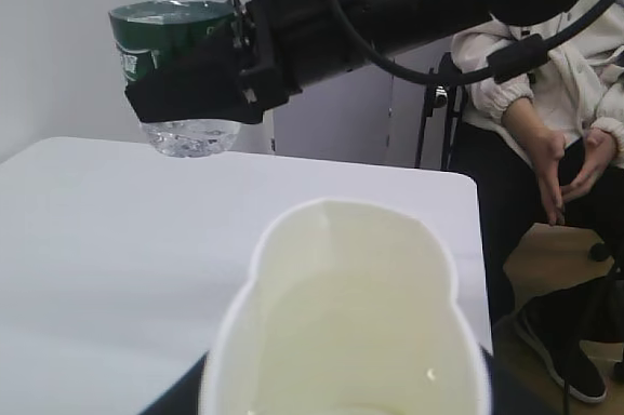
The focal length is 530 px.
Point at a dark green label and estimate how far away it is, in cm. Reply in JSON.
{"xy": [155, 32], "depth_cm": 28.1}
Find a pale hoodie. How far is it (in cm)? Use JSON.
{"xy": [580, 92], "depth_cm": 109.6}
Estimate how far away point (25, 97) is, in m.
0.706
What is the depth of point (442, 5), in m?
0.271
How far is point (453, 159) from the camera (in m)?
1.324
